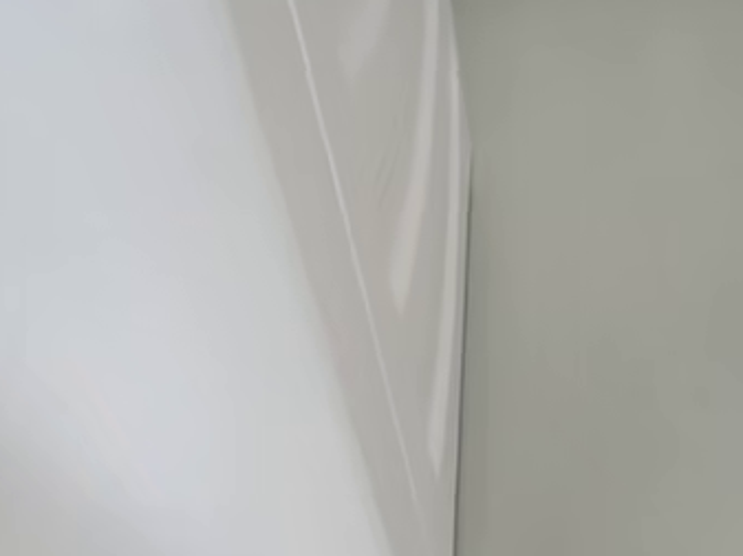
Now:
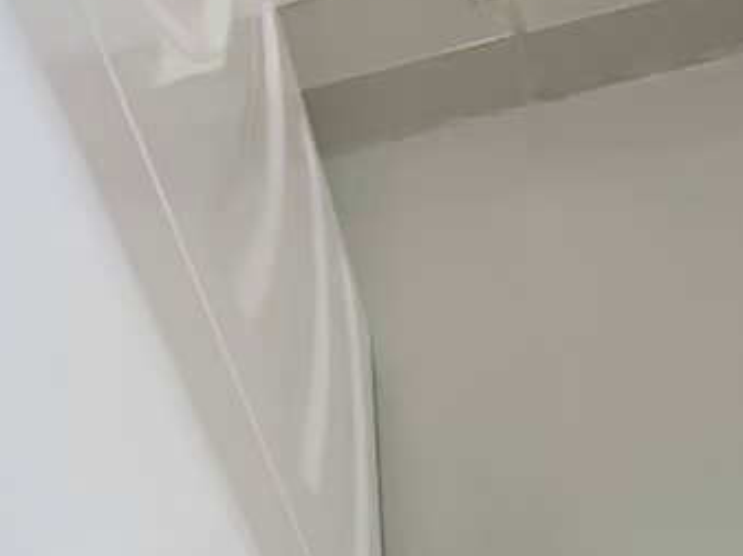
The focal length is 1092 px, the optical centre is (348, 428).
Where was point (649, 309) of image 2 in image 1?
out of view
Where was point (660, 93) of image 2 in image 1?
out of view
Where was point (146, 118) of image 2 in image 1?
out of view
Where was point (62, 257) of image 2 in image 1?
out of view
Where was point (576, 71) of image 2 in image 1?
out of view
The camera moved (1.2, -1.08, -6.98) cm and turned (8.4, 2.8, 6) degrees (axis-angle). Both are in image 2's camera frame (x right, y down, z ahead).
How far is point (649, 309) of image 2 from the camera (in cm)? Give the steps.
Same point in image 1: out of view, so can't triangulate
Depth ≈ 74.2 cm
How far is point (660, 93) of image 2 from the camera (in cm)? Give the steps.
Same point in image 1: out of view, so can't triangulate
Depth ≈ 95.0 cm
